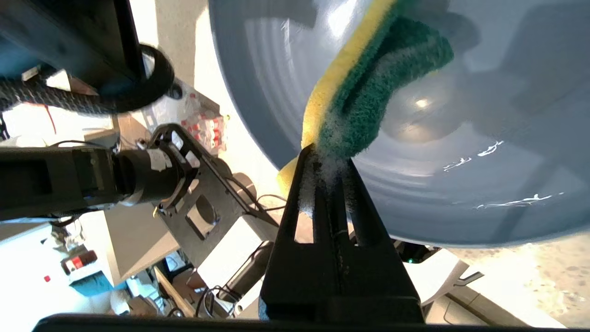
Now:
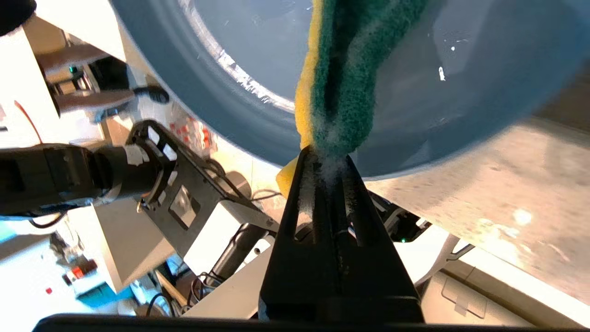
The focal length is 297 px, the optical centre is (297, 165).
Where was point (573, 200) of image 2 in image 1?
out of view
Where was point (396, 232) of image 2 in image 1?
[402, 251]
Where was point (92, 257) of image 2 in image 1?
[93, 248]
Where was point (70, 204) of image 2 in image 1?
[91, 208]
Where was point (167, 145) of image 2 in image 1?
[190, 152]
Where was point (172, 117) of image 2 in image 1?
[184, 114]
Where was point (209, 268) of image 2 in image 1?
[223, 282]
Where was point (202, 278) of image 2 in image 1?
[214, 292]
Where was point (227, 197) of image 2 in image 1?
[250, 211]
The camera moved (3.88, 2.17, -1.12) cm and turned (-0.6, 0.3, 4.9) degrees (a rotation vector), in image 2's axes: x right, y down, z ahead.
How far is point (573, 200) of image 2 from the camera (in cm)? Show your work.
In image 1: out of view, so can't triangulate
Estimated depth: about 17.3 cm
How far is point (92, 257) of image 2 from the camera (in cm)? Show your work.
In image 1: (93, 248)
Lens distortion: small
Corrected for the turn = (93, 248) rotated by (0.6, -0.3, -4.9) degrees = (99, 262)
Disparity in x = 99 - 92 = 7 px, too small to triangulate
Estimated depth: about 136.9 cm
